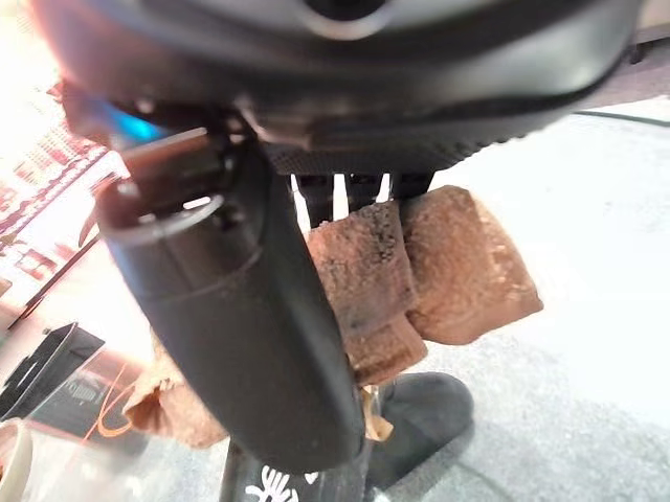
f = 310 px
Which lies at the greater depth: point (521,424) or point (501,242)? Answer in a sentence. Point (521,424) is the farther one.
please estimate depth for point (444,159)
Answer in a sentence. It's about 72 millimeters away.
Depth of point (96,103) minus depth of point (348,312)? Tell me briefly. Something like -49 millimeters.
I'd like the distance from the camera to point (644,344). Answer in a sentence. The camera is 125 millimeters from point (644,344).
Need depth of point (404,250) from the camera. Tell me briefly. Somewhere near 97 millimeters.
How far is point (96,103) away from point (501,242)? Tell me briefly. Approximately 100 millimeters.
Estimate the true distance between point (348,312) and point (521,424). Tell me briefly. Approximately 98 millimeters.
